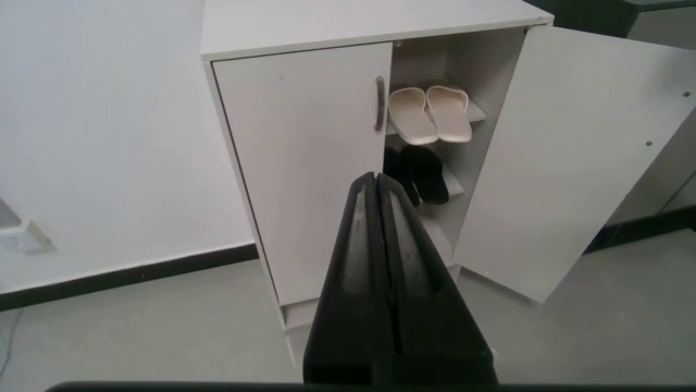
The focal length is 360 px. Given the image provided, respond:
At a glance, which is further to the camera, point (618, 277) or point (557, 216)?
point (618, 277)

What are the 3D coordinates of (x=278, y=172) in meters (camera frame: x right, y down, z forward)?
(-0.108, -0.044, 0.572)

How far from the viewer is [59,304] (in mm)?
1013

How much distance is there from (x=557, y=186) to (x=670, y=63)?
24.6 centimetres

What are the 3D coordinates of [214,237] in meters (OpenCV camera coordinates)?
(-0.379, 0.108, 1.025)

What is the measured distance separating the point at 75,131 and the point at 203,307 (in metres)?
0.55

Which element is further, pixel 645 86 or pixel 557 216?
pixel 557 216

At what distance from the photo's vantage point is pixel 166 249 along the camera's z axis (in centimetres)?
101.1

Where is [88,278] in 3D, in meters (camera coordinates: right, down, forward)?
(-0.728, 0.220, 0.998)

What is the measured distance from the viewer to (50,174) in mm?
771

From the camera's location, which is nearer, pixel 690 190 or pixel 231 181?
pixel 231 181

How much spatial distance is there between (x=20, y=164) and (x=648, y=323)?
1.63 meters

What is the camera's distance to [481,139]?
0.74 meters

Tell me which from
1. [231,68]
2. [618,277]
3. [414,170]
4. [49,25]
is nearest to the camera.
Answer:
[231,68]

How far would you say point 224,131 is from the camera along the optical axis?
0.49 m

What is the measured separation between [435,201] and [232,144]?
19.03 inches

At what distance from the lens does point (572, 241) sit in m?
0.71

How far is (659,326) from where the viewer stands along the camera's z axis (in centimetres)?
100.8

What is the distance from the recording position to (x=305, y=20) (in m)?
0.49

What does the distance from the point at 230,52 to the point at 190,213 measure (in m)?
0.62

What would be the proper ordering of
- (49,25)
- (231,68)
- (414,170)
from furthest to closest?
(414,170), (49,25), (231,68)

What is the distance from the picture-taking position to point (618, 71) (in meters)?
0.51

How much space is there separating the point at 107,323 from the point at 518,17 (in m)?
1.18
